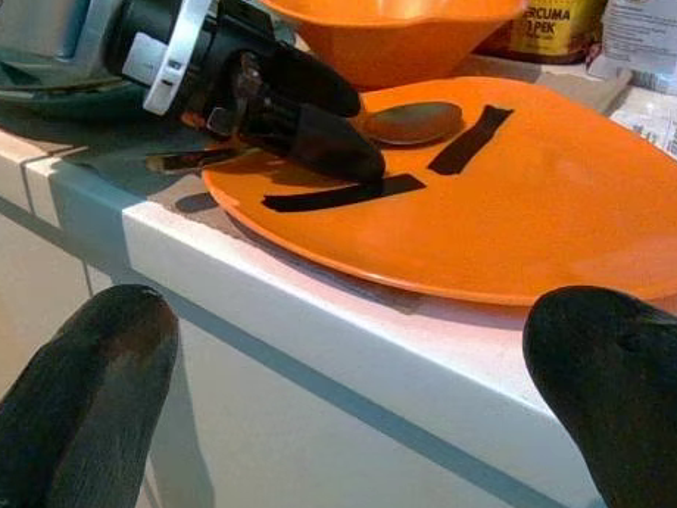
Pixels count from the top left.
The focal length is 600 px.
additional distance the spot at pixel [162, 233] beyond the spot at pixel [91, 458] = 19 centimeters.
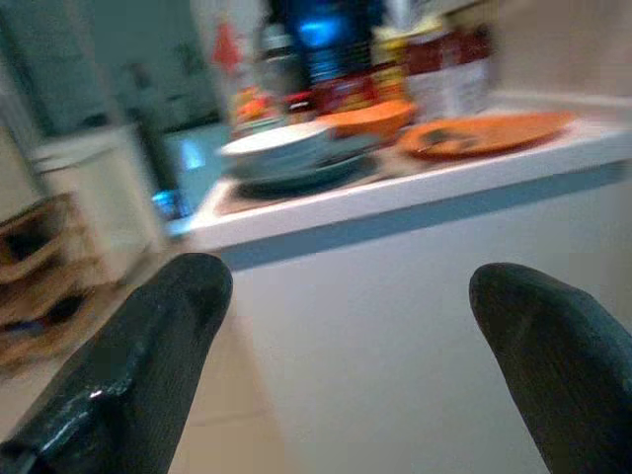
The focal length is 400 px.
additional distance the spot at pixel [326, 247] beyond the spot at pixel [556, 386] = 49 centimeters.
